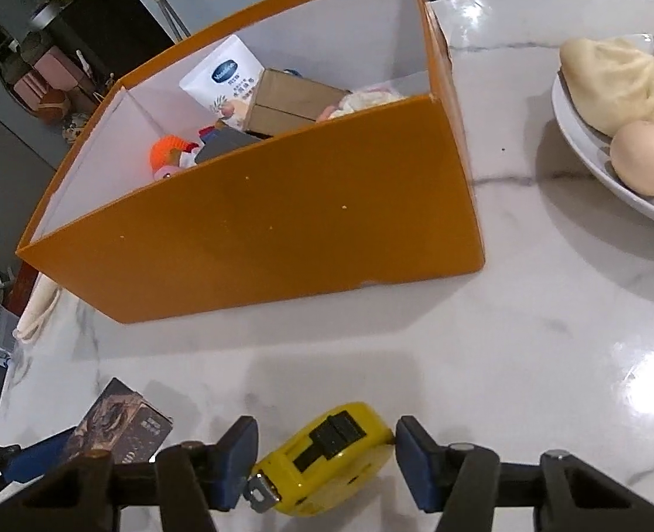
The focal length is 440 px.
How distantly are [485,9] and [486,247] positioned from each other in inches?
12.35

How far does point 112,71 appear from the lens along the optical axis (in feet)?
8.054

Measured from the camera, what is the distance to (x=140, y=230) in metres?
0.226

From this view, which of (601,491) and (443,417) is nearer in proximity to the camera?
(601,491)

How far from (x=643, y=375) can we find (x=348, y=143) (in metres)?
0.170

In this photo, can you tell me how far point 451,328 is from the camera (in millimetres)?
222

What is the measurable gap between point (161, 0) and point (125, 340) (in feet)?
5.504

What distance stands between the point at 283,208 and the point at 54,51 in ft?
9.454

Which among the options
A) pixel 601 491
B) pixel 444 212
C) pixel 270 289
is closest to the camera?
pixel 601 491

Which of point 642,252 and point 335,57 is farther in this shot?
point 335,57

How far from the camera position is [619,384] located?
0.549ft

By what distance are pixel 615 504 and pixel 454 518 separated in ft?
0.109

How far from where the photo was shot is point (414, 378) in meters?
0.215

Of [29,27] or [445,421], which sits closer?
[445,421]

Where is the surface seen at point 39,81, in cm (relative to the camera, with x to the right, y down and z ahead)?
(-182.1, -125.0, 219.7)

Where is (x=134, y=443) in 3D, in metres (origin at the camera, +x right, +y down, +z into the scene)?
(-0.088, 0.078, 0.173)

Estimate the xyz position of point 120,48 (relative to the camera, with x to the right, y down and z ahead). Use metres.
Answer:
(-1.416, -1.560, 2.547)

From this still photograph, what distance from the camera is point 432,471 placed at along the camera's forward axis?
90mm

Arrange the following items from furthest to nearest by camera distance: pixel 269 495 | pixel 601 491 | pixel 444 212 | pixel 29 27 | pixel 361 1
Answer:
pixel 29 27 → pixel 361 1 → pixel 444 212 → pixel 269 495 → pixel 601 491

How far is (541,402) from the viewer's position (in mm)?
180

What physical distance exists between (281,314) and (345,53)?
22.8 cm

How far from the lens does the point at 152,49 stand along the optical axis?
2.872m

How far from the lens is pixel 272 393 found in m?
0.246
